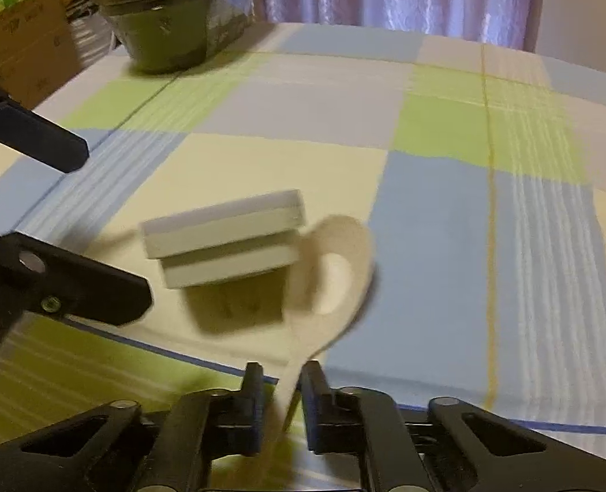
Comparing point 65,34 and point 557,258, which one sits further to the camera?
point 65,34

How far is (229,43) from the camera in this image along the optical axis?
0.447 metres

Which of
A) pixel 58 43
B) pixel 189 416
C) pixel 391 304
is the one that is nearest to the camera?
pixel 189 416

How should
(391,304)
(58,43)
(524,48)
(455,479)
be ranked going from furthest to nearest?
(524,48) → (58,43) → (391,304) → (455,479)

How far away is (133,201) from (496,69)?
0.371 m

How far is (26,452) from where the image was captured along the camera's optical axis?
0.194 feet

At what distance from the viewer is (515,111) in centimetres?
32.5

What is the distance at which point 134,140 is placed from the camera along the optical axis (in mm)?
308

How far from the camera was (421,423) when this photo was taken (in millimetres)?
87

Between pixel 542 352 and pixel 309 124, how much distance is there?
0.718ft

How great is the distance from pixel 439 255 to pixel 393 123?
13.4 cm

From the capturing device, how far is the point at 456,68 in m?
0.386

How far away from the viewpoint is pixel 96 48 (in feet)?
3.828

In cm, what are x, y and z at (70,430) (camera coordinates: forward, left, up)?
(7.0, 4.5, -3.6)

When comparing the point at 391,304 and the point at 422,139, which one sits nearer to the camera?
the point at 391,304

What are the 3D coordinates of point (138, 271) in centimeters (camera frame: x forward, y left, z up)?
(21.1, 8.4, -1.3)

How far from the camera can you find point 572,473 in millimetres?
53

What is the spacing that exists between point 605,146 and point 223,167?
0.307 m

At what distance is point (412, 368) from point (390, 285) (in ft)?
0.147

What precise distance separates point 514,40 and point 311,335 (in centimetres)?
135.7

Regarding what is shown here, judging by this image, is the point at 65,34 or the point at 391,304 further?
the point at 65,34

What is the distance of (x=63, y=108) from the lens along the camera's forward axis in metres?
0.367

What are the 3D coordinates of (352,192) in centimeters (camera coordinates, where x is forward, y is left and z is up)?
(24.9, -2.9, 3.1)
